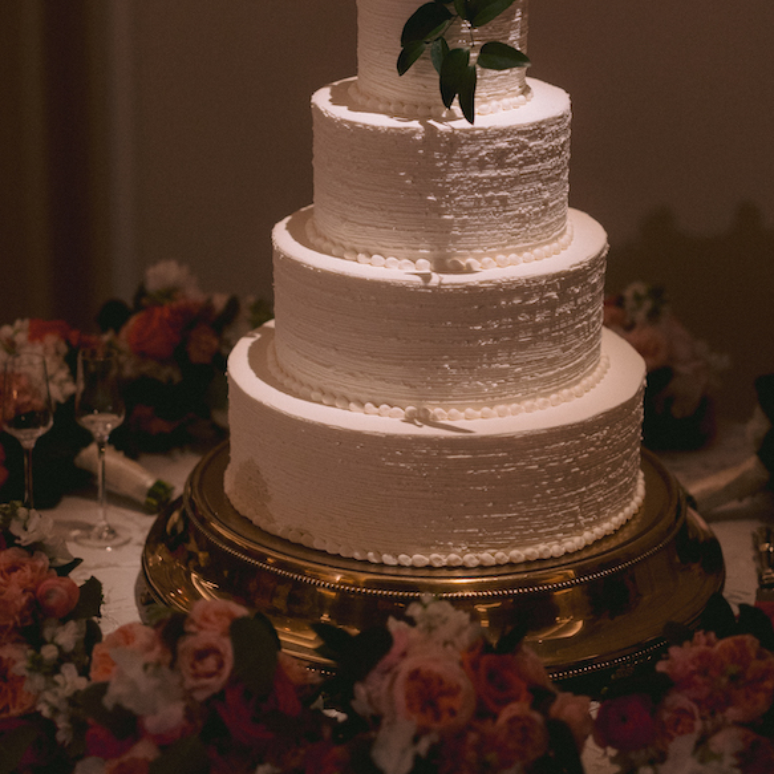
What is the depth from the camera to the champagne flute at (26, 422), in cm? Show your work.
Edge pixels: (29, 353), (28, 508)
Actual span across the line of sight ≈ 37.4 cm
Span in pixels = √((29 - 28)² + (508 - 353)²) = 155 px
Focal length ≈ 1260 px
Distance from the camera = focal length × actual span / span in pixels = 1260 × 37.4 / 155 = 304.0 cm
